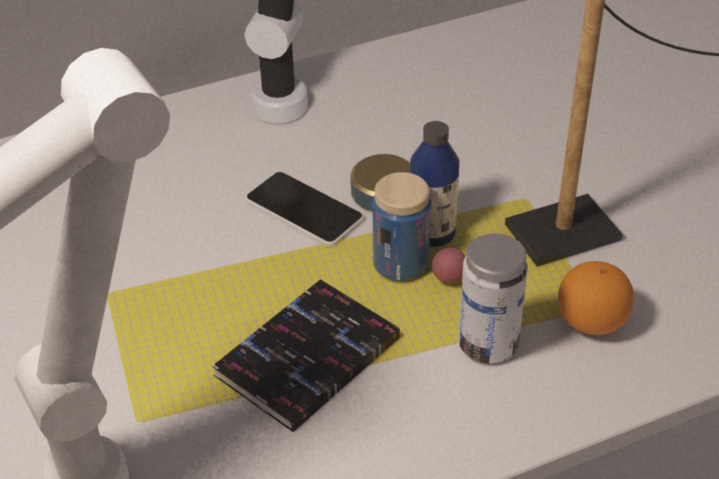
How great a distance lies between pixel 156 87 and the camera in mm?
3192

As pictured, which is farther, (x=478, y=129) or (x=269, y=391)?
(x=478, y=129)

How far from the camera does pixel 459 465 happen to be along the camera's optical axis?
1.21 m

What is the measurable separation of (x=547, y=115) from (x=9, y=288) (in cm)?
75.2

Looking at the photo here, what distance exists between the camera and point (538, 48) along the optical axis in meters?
1.76

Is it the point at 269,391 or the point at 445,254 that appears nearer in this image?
the point at 269,391

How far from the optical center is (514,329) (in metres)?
1.28

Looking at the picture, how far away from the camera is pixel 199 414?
1263 mm

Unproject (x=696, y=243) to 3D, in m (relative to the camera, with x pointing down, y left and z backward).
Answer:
(0.005, -0.413, -1.448)

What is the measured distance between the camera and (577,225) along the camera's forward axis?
1.45m

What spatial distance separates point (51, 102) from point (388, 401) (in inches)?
83.92

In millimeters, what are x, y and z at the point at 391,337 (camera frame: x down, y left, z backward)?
(109, -36, -1322)

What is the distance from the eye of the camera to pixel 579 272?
1311 millimetres

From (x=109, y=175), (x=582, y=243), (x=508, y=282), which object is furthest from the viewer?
(x=582, y=243)

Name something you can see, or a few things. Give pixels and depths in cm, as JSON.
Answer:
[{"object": "book", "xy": [305, 354], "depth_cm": 130.2}, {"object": "jar", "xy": [492, 298], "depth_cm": 123.3}]

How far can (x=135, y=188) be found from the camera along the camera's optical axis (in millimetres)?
1538

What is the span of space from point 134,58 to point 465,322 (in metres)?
2.23

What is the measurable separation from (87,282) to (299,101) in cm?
67.6
